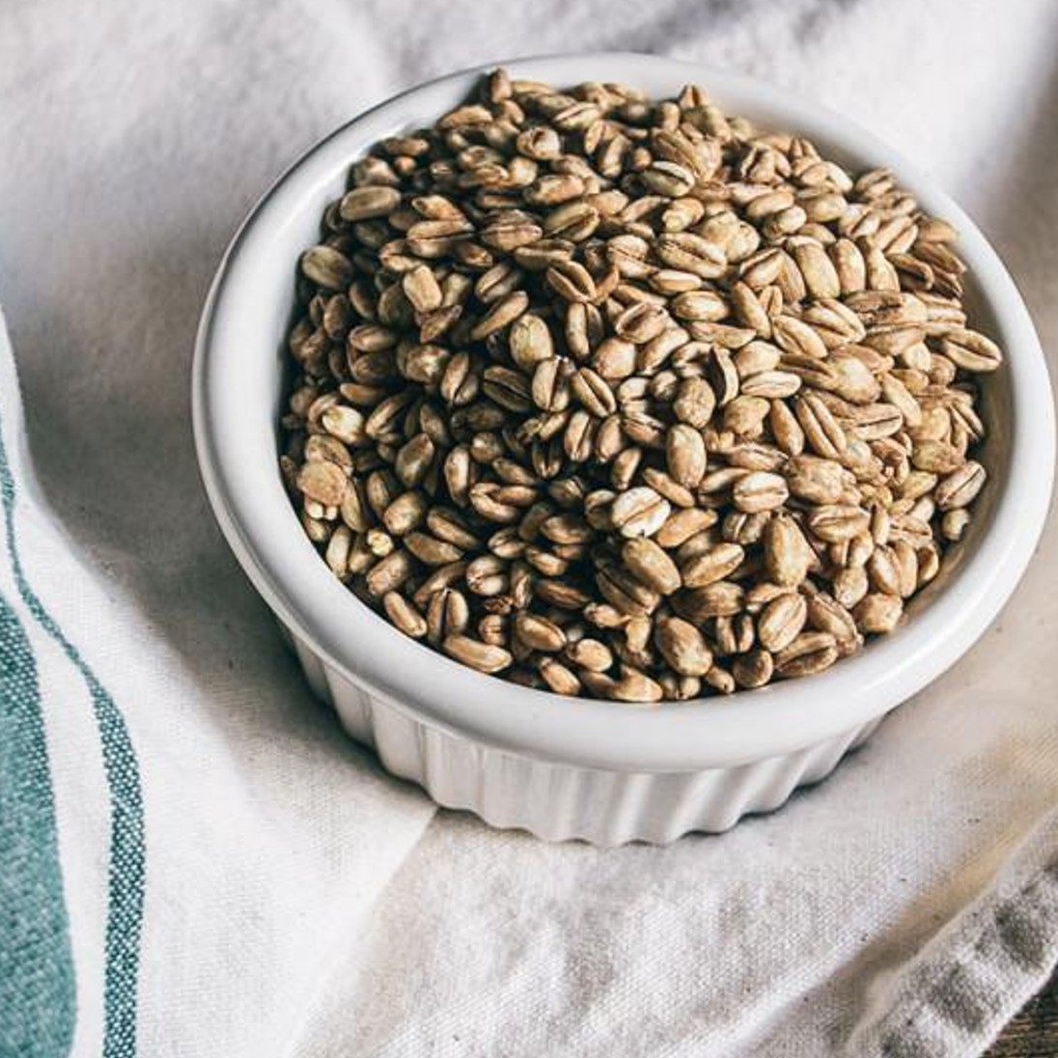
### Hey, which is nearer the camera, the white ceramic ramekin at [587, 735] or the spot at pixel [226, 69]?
The white ceramic ramekin at [587, 735].

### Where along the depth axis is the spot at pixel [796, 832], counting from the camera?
28.8 cm.

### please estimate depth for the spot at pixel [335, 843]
28.0 cm.

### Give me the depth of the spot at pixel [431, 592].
25.8 cm.

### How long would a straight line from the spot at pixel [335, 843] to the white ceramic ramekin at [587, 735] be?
4.4 cm.

